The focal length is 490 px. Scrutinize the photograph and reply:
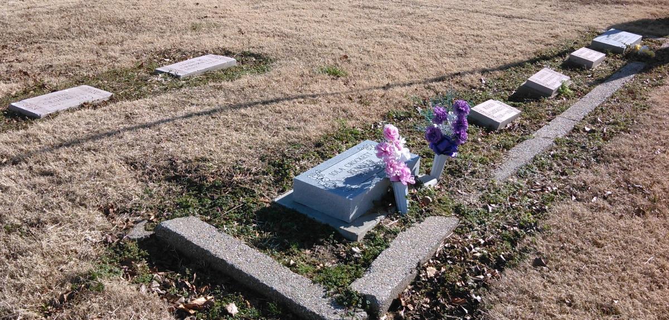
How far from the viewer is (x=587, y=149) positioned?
18.2ft

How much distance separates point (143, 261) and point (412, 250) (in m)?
1.93

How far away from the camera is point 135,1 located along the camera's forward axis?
1166cm

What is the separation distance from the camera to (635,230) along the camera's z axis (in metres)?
4.00

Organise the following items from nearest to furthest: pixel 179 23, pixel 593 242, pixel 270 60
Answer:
pixel 593 242, pixel 270 60, pixel 179 23

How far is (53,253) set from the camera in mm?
3475

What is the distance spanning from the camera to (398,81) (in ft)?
25.0

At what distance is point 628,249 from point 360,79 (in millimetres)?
4675

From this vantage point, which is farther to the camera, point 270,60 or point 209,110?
point 270,60

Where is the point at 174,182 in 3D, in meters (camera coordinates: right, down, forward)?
(-1.47, 0.21, 4.54)

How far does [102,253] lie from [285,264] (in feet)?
4.33

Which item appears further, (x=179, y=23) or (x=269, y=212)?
(x=179, y=23)

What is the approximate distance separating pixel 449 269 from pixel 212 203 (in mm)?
2043

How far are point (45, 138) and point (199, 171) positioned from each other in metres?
1.83

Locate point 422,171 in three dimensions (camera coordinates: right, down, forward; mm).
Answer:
(888, 112, 4973)

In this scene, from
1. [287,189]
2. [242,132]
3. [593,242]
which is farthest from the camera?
[242,132]

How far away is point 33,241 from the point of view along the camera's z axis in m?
3.59

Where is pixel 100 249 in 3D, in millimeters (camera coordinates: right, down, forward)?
(-1708, 652, 3613)

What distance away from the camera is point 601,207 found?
14.2ft

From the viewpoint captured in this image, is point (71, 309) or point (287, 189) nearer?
point (71, 309)

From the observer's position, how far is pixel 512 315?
3.13 m

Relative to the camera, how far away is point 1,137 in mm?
5164

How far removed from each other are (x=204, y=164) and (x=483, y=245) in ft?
8.77
